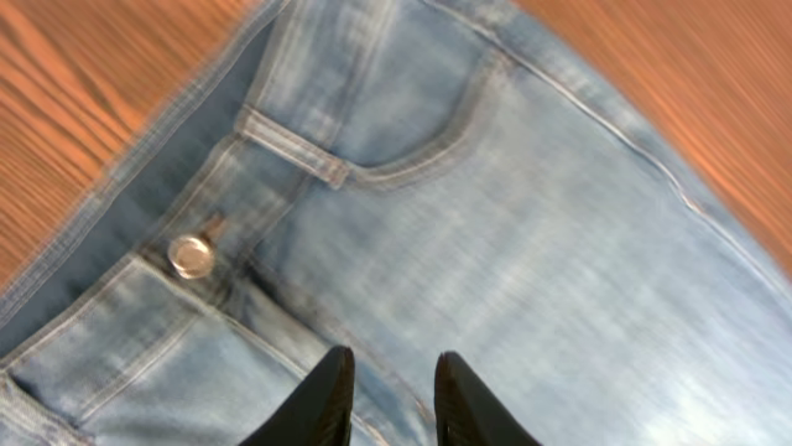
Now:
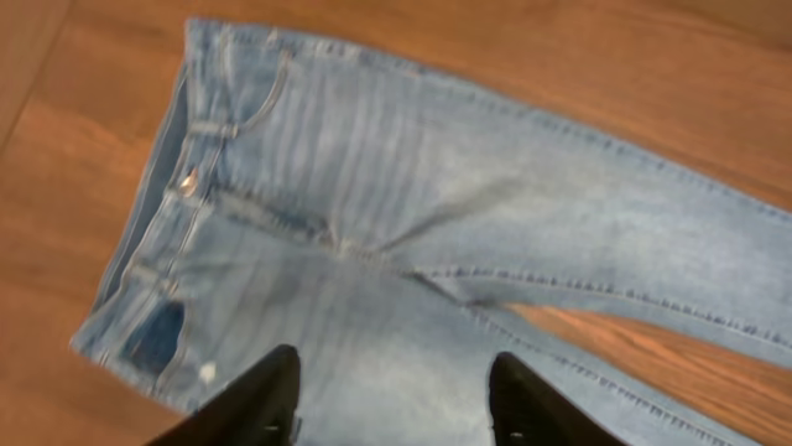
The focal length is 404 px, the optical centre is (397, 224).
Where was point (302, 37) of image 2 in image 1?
[544, 40]
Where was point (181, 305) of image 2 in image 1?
out of view
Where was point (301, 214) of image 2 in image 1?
[400, 390]
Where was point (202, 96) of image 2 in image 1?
[298, 72]
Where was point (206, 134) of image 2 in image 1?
[273, 152]
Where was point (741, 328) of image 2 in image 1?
out of view
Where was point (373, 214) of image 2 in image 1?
hidden
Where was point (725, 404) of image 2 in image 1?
out of view
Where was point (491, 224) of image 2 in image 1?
out of view
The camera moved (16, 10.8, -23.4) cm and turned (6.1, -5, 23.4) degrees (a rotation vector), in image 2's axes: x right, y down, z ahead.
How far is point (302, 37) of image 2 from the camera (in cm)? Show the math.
Match in image 1: (544, 40)
Lens distortion: small
With the camera's turn undone = (544, 40) rotated by (-6.1, 5, -23.4) degrees = (500, 36)
Disparity in x = 500 - 302 = 198 px
Pixels from centre = 500 - 397 = 103 px
Depth = (focal length × move right - pixels from centre × move ahead) / disparity = (404 × 16 - 103 × (-23.4)) / 198 = (6464 - (-2410.2)) / 198 = 8874.2 / 198 = 44.8 cm
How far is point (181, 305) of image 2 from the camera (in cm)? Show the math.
Match in image 1: out of view, so can't triangulate
Depth ≈ 42.2 cm
